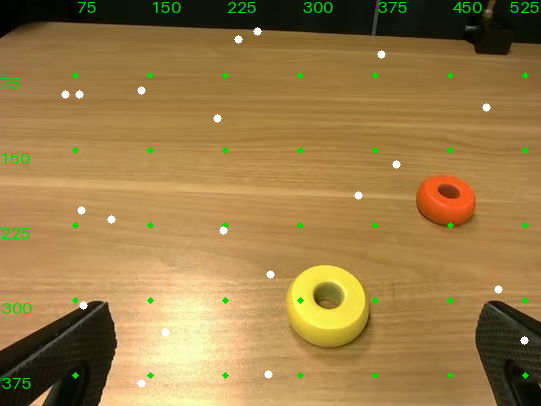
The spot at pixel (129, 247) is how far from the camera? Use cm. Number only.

27.3

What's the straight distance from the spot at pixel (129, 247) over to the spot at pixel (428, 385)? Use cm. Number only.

20.8

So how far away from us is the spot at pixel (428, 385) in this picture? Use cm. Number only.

20.2

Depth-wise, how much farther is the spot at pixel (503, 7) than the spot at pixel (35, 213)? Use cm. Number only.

23.3

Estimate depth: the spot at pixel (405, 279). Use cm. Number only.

25.0

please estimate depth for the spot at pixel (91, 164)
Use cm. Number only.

34.0

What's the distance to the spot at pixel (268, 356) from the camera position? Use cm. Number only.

21.5

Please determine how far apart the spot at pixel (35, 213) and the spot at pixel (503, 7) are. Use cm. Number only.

64.1

